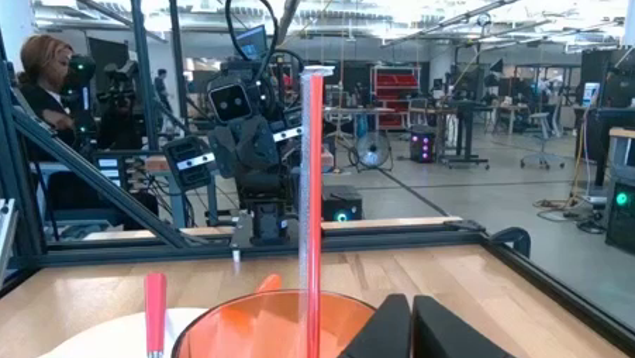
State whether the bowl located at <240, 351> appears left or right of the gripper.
left
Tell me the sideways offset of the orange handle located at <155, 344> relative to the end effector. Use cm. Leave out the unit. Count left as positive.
21.1
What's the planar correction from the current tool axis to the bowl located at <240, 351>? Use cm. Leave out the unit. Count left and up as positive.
6.9, -6.4
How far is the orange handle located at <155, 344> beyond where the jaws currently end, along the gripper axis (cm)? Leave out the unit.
27.6
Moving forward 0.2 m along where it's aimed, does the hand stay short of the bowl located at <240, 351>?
No
